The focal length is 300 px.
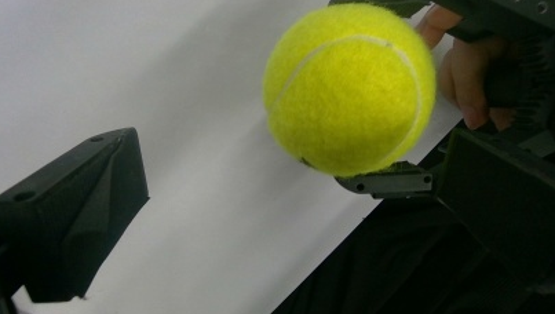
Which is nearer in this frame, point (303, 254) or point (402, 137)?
point (402, 137)

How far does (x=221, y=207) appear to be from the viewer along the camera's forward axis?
20.8 cm

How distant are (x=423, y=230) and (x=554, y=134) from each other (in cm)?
20.5

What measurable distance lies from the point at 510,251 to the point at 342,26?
7.6 cm

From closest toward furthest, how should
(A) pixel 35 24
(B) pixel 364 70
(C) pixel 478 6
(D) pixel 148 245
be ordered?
(B) pixel 364 70 → (C) pixel 478 6 → (A) pixel 35 24 → (D) pixel 148 245

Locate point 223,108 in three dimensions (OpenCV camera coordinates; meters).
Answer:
(-0.035, -0.032, 0.194)

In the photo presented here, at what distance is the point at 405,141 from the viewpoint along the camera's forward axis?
10.4 cm

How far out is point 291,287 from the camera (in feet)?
0.79

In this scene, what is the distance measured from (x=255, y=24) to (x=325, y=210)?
14.3 centimetres

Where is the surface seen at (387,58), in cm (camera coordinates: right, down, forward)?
(3.4, -3.1, 9.2)

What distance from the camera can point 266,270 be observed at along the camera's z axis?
0.755 feet

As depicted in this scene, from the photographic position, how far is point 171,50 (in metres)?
0.18

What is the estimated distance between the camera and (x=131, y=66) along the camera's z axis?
0.17 m

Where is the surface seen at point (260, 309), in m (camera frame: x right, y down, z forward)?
(-0.013, 0.121, 0.236)

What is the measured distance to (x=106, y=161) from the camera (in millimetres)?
70

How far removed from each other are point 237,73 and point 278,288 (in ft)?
0.55

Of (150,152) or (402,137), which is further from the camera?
(150,152)

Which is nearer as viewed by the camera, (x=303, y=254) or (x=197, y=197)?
(x=197, y=197)

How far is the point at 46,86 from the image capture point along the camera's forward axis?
0.536 ft

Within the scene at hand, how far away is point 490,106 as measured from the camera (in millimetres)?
173

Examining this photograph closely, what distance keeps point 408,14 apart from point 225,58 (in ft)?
0.36

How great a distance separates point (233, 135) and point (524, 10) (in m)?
0.16

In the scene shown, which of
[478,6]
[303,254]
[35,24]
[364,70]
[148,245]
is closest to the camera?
[364,70]
